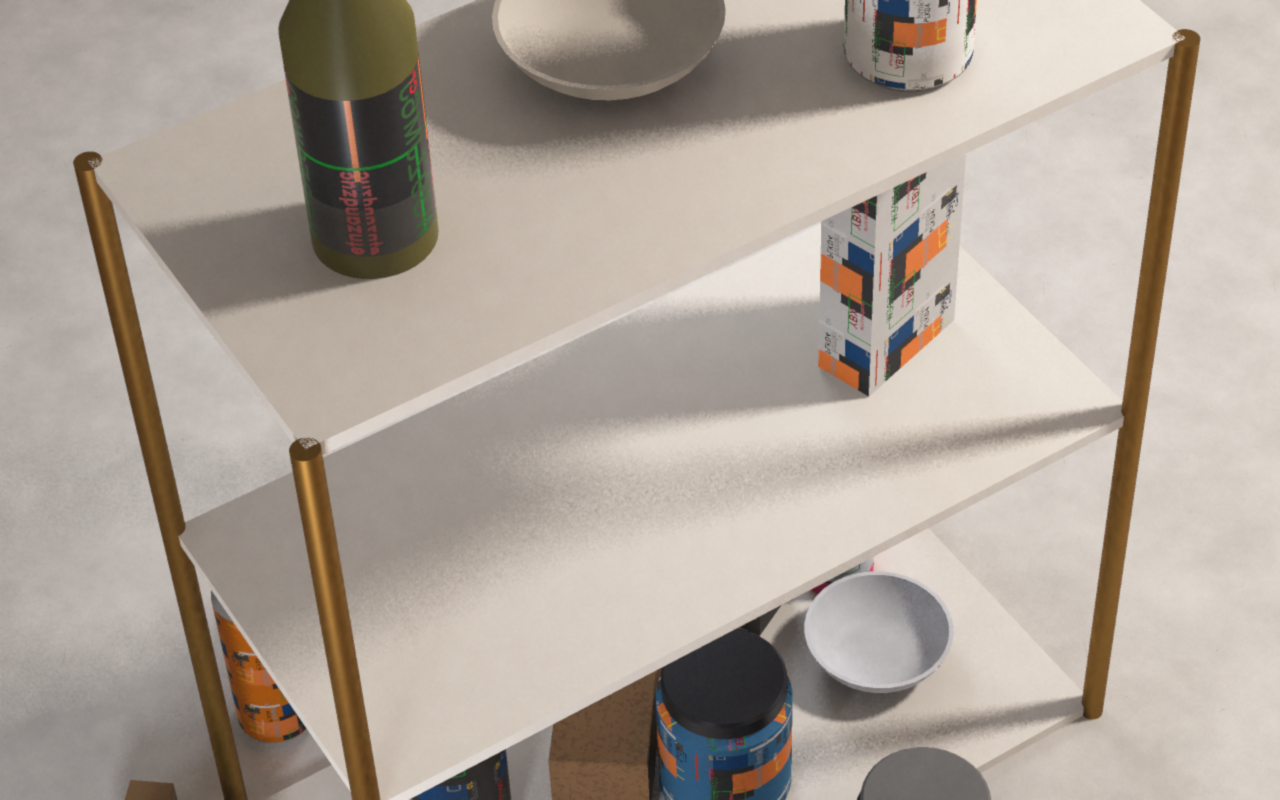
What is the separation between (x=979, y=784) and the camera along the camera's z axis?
171.1 centimetres

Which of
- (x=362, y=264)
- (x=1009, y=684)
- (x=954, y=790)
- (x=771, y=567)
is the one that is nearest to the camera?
(x=362, y=264)

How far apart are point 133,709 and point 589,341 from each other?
433 millimetres

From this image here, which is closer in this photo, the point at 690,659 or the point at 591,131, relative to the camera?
the point at 591,131

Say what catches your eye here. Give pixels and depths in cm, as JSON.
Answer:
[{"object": "bowl", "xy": [879, 631], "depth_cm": 190.3}, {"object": "box", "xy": [889, 276], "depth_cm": 161.4}]

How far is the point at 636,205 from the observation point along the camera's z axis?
4.526 ft

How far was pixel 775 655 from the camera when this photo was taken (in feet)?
5.763

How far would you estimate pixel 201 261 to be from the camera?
1.362 meters

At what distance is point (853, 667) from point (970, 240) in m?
0.436

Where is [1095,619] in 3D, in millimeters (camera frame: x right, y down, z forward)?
(288, 139, 1793)

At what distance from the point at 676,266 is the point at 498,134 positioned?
132 mm

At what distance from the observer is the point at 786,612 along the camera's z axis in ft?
6.307

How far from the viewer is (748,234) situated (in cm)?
136.3

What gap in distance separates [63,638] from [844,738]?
53.8 centimetres

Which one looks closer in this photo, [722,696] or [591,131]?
[591,131]

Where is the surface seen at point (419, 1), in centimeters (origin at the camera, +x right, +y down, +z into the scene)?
(-18.7, -33.7, 239.9)

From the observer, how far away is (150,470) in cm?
157.3

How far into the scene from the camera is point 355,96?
4.158 ft
